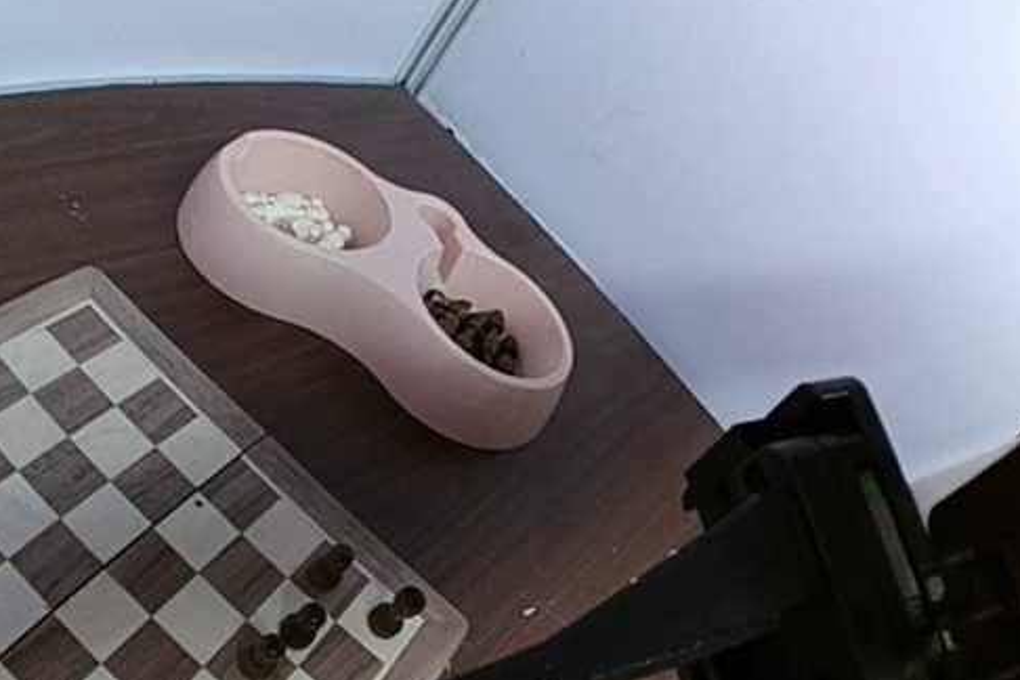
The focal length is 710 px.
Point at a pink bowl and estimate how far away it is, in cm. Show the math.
Pixel: (315, 309)
Edge pixels: (206, 164), (561, 396)
Size in the image = √((561 - 206)² + (396 - 164)²) = 424 px
True size ≈ 28.6 cm
Depth = focal length × true size / size in the image = 710 × 28.6 / 424 = 47.9 cm
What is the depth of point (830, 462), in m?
0.115
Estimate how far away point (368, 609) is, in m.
0.324
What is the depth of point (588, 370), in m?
0.612
